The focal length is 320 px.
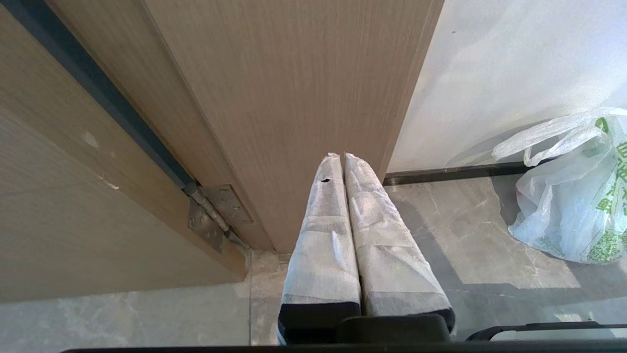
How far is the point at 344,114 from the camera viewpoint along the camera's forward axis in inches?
11.63

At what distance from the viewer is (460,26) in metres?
0.409

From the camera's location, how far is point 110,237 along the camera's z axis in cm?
37.5

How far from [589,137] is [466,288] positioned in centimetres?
36.4

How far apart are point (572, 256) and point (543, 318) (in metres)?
0.143

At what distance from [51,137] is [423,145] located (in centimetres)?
61.1

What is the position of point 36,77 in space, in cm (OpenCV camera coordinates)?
(-17.7, -6.6, 20.2)

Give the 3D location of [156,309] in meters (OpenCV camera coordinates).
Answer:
(-0.332, 0.267, 0.665)

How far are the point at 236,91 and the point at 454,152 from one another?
0.580 m

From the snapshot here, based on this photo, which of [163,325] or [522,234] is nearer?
[163,325]

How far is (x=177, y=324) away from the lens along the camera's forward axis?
65.0 cm

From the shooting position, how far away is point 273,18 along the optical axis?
204mm

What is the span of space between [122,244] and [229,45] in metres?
0.310

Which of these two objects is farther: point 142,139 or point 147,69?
point 142,139

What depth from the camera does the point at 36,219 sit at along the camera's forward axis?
315 millimetres

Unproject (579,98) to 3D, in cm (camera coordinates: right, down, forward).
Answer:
(47.2, -14.9, 56.6)

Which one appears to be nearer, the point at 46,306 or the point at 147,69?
the point at 147,69

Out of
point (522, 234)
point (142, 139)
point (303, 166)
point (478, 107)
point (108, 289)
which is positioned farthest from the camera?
point (522, 234)

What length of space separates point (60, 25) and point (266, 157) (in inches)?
7.82

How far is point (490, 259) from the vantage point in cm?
70.8

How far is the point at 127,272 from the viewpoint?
0.528 metres

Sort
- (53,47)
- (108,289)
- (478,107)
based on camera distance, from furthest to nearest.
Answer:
(108,289) → (478,107) → (53,47)

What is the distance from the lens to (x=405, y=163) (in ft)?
2.408
